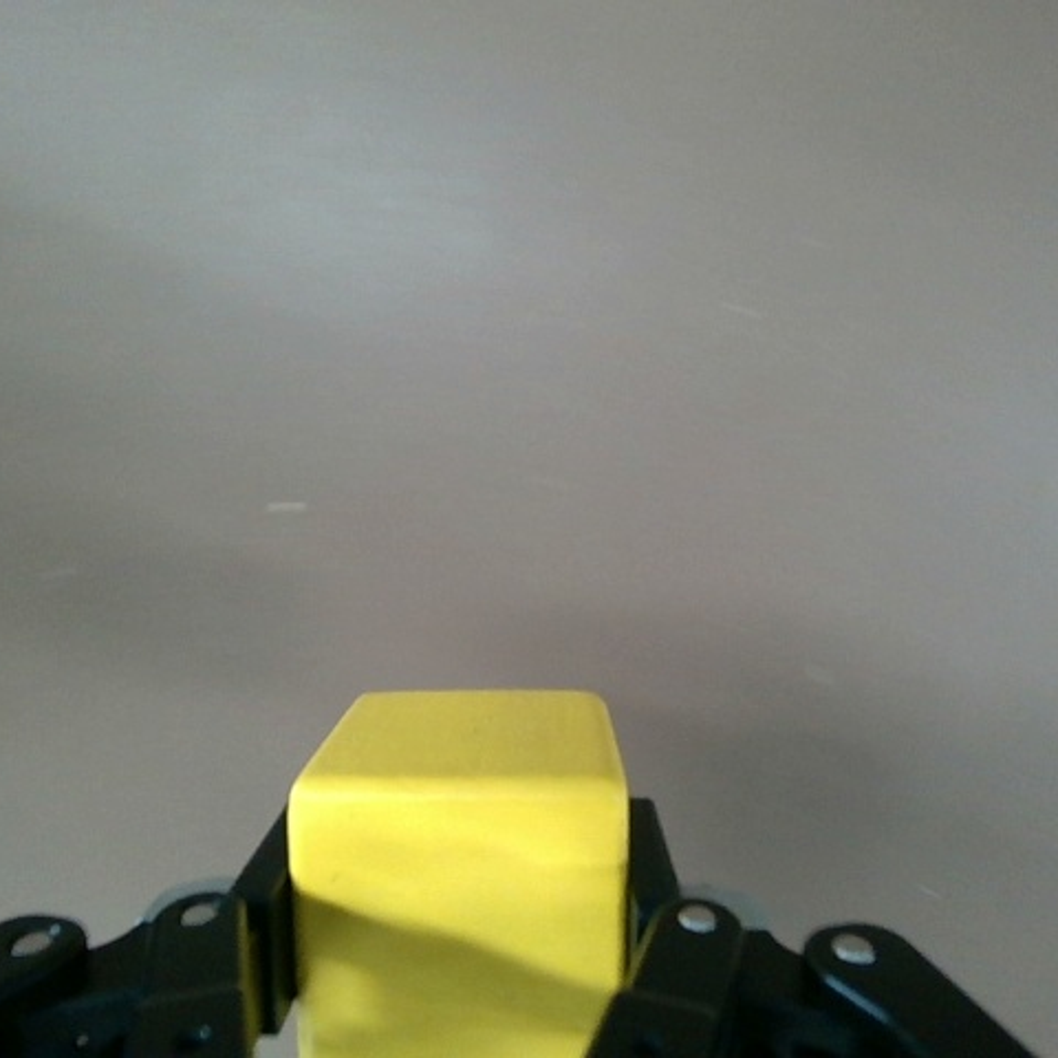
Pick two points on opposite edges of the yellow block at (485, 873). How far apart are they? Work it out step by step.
Actual size ≈ 5.2 cm
Endpoints: (292, 873), (624, 873)
Size in pixels = 624 - 292 = 332 px
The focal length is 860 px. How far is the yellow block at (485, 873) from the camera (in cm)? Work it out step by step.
Distance = focal length × actual size / size in pixels = 860 × 5.2 / 332 = 13.5 cm
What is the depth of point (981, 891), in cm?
34.1
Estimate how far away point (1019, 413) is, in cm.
31.4
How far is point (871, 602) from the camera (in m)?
0.33
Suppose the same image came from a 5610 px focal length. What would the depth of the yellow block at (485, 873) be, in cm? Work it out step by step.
Distance = focal length × actual size / size in pixels = 5610 × 5.2 / 332 = 87.9 cm
